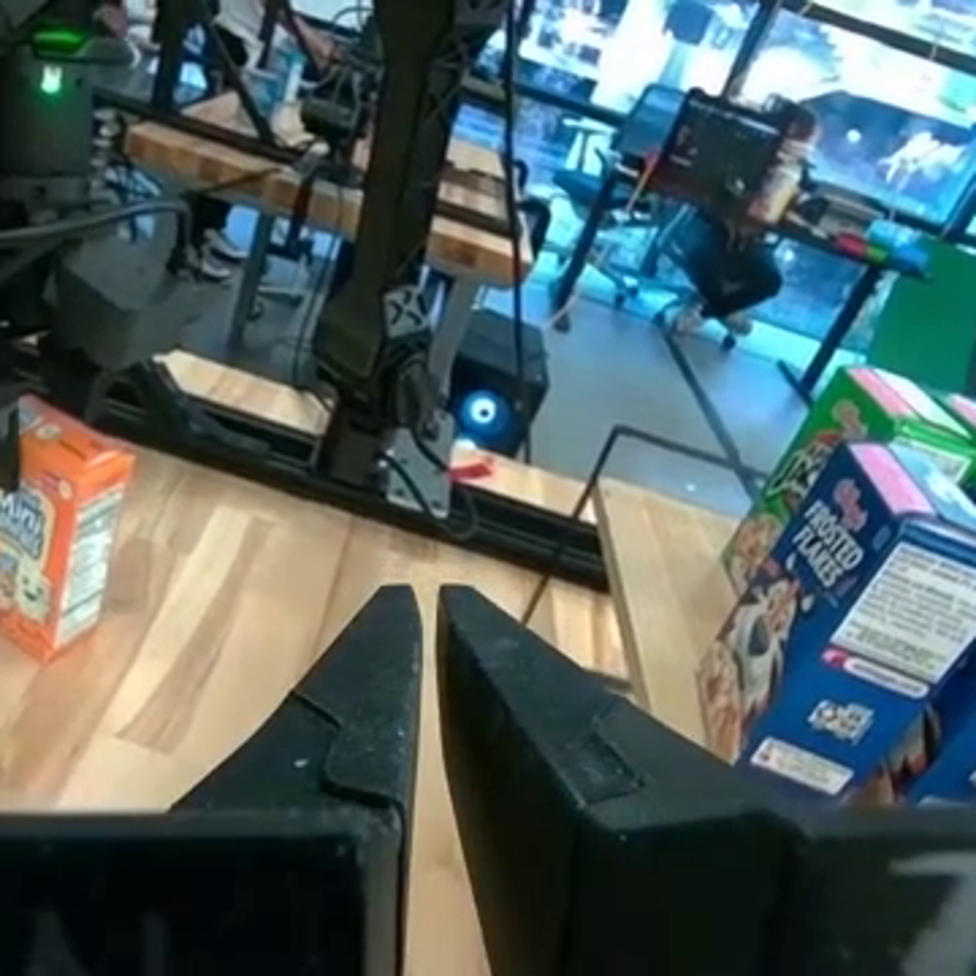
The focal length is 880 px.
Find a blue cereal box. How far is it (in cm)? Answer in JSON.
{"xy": [887, 578], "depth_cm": 27.7}
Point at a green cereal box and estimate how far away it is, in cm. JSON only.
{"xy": [868, 408], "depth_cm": 39.5}
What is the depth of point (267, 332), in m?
3.050
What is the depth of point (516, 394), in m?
2.241
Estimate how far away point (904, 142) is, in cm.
416.2
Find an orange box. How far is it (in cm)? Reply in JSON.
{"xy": [44, 527], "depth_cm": 45.1}
